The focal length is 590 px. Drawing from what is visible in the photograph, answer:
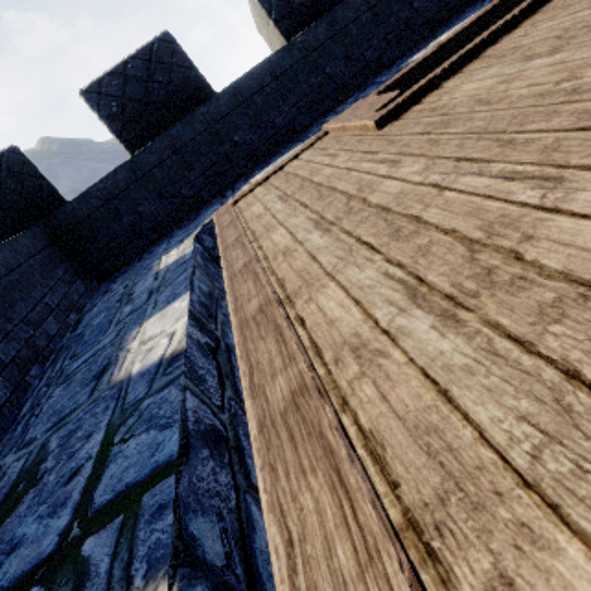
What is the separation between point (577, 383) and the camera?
101 cm

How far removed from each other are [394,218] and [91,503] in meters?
1.47

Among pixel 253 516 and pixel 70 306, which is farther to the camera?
pixel 70 306

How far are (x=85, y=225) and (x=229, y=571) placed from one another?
6589 millimetres

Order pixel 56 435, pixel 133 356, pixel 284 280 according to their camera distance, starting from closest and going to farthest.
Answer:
pixel 284 280 < pixel 56 435 < pixel 133 356

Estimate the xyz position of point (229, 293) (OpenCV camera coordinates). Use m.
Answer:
(-0.31, -0.02, 2.97)

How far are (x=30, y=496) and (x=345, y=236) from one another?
163 centimetres

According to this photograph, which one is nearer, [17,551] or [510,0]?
[17,551]

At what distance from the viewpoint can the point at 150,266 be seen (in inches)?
245

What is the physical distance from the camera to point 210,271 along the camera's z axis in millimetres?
5329

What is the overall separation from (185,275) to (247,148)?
365 centimetres

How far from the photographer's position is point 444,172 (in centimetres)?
242

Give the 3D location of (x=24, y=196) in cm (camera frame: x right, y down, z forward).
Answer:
(-334, -129, 779)

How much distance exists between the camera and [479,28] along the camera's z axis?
5.89 meters

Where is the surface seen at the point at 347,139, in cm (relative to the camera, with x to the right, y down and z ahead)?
(45, -134, 488)

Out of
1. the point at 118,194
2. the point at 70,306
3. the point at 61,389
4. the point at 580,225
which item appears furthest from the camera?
the point at 118,194

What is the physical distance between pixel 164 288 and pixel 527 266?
3.49m

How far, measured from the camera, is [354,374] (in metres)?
1.55

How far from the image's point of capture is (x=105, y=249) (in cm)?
771

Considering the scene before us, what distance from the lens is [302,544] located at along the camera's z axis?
1103 millimetres

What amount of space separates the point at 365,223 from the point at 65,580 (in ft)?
5.38

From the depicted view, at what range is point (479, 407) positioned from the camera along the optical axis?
112 cm

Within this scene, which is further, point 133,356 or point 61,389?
point 61,389
